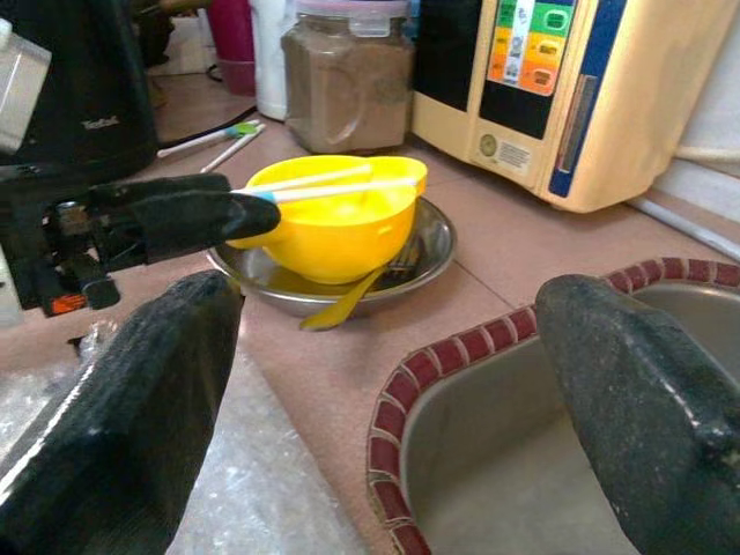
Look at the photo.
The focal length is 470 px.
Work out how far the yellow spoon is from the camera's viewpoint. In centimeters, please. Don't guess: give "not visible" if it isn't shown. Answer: 24.5 cm.
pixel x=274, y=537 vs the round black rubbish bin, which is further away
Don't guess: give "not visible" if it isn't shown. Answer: not visible
